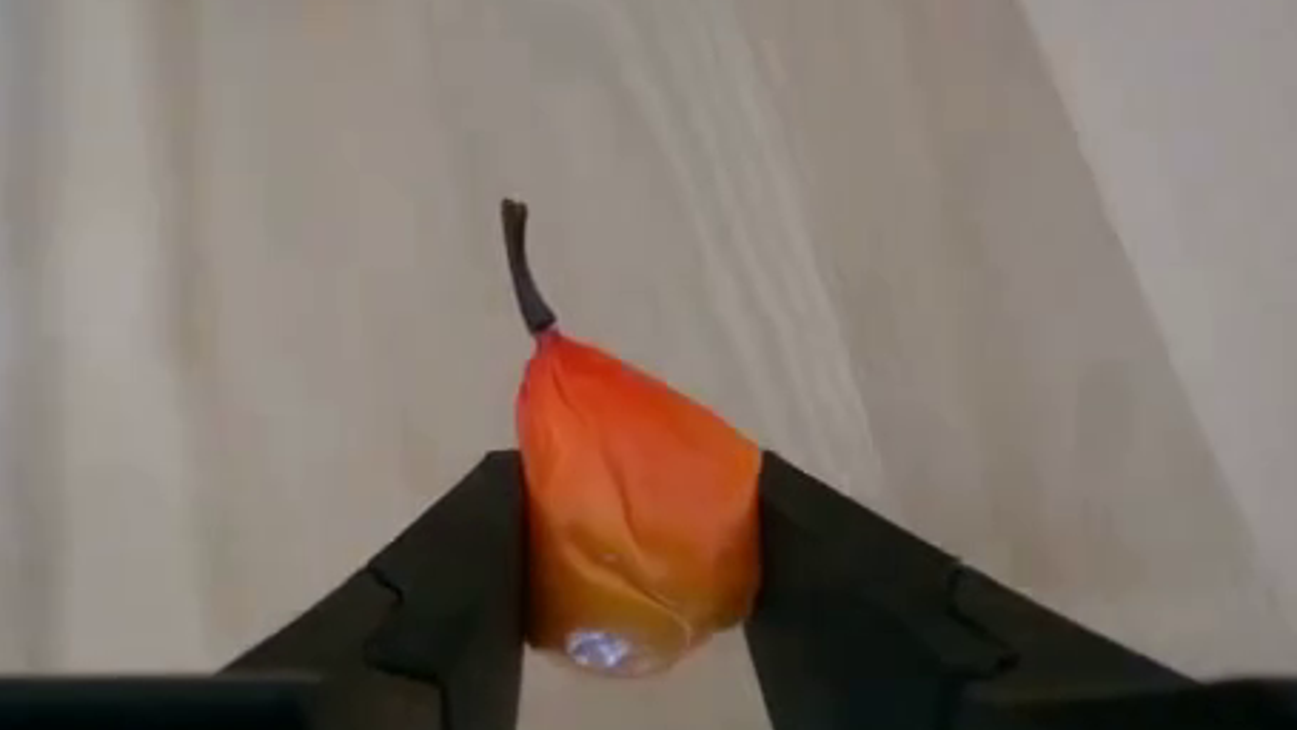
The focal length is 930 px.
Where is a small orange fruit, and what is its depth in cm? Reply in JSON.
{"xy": [637, 511], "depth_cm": 9.0}
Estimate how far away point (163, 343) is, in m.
0.208
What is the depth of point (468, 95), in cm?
19.3
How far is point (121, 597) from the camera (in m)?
0.199
